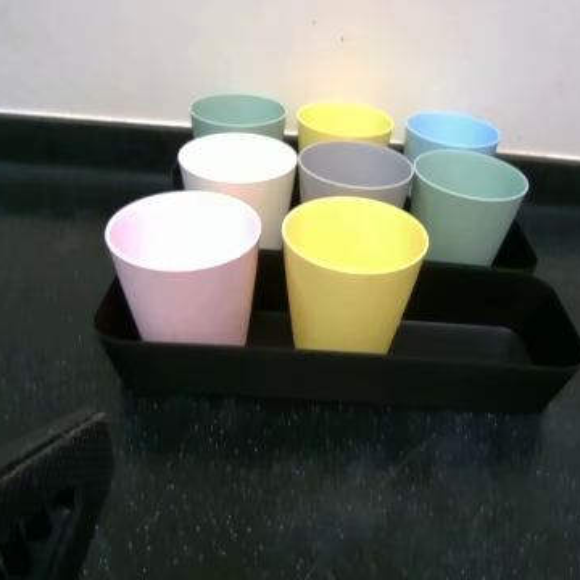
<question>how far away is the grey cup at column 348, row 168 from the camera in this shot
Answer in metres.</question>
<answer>About 0.37 metres.</answer>
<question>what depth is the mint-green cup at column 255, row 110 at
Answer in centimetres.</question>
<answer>About 44 centimetres.</answer>
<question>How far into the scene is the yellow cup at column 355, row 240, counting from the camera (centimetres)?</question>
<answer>About 31 centimetres.</answer>
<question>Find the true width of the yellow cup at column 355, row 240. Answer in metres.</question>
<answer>About 0.06 metres.</answer>
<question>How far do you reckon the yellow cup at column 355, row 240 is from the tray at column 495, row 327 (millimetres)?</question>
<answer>About 122 millimetres.</answer>
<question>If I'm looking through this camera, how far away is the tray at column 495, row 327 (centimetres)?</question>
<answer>About 36 centimetres.</answer>
